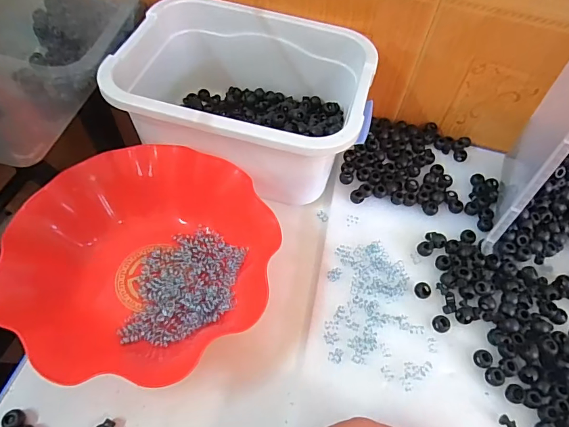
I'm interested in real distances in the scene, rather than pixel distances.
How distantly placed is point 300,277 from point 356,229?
0.080m

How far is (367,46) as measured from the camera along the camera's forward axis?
436 mm

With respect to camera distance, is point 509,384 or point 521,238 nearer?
point 509,384

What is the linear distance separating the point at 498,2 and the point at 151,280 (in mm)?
431

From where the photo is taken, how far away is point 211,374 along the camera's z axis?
358mm

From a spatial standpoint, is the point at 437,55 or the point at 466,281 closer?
the point at 466,281

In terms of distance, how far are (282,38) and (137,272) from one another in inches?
11.98

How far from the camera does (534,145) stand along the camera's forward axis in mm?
438

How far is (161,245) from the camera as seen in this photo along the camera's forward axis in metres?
0.421

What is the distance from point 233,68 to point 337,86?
136 mm

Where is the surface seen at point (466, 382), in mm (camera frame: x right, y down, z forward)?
(161, 150, 356)

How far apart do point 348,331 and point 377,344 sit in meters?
0.028

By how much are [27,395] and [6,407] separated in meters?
0.015

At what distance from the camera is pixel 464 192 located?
1.563 ft

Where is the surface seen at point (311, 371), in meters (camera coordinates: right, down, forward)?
(0.024, 0.139, 0.356)

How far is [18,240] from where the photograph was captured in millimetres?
354

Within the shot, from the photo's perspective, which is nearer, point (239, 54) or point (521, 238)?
point (521, 238)

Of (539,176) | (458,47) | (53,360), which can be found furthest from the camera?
(458,47)

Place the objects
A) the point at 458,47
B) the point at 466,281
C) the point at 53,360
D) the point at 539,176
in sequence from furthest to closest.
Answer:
the point at 458,47, the point at 466,281, the point at 539,176, the point at 53,360

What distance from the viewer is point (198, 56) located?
0.516 metres

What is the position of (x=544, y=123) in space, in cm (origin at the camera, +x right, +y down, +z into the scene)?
(27.9, -9.6, 43.4)

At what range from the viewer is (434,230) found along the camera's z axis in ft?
1.441

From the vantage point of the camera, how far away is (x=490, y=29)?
0.420m
